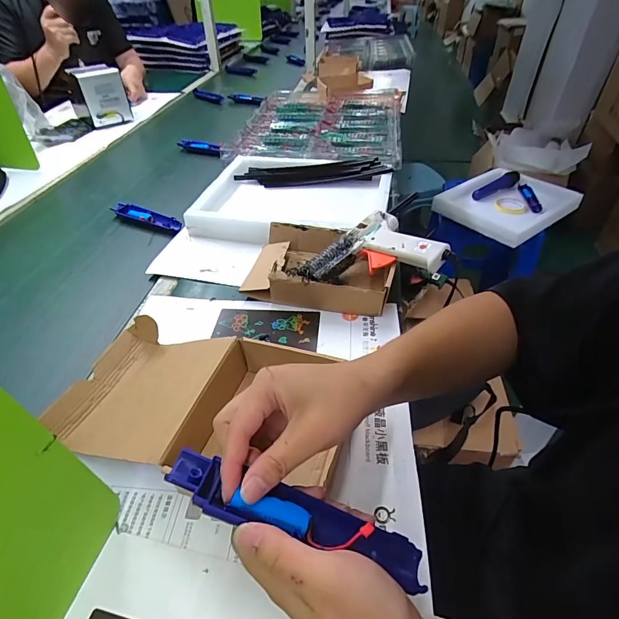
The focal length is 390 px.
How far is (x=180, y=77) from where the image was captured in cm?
154.6

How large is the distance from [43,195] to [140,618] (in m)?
0.82

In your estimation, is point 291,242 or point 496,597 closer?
point 496,597

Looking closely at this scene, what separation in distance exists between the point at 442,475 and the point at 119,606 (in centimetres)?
39.5

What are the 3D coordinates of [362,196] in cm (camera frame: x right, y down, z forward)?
(11.0, -23.4, 79.8)

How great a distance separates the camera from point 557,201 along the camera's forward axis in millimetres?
1021

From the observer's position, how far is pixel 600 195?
58.55 inches

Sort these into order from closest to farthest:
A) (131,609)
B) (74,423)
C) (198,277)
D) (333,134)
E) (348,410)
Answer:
(348,410) < (131,609) < (74,423) < (198,277) < (333,134)

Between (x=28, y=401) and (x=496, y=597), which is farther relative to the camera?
(x=28, y=401)

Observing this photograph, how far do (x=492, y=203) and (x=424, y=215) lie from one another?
0.38m

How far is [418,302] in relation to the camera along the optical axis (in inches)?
41.59

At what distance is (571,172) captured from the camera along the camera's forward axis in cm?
153.9

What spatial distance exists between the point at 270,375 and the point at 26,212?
0.77 m

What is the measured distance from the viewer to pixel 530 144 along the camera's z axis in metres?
1.74

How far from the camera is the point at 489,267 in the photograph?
4.338 ft

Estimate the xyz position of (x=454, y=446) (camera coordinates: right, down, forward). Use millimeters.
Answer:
(301, 283, 798)

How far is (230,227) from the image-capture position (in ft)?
2.17

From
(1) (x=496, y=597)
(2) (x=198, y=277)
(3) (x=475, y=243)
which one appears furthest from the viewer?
(3) (x=475, y=243)

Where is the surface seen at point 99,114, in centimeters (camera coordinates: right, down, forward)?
(-58.5, -54.3, 107.3)

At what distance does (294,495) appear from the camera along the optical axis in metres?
0.26

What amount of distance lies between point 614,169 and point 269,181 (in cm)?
143.3

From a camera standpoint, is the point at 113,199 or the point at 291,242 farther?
the point at 113,199

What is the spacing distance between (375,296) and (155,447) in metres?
0.31
